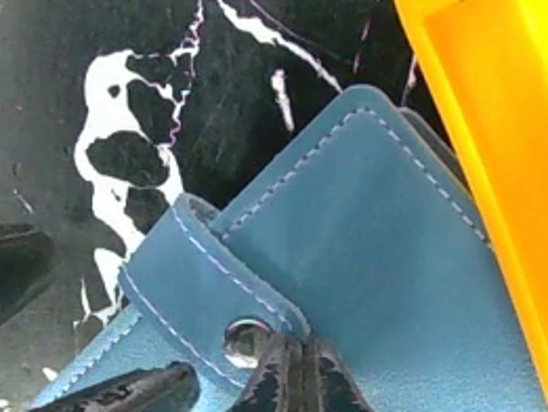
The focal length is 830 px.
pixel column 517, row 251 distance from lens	4.5 inches
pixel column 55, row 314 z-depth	7.3 inches
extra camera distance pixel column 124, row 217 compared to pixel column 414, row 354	1.2 inches
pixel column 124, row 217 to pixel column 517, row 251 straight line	3.4 inches
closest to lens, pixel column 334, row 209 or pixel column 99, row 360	Pixel column 334, row 209
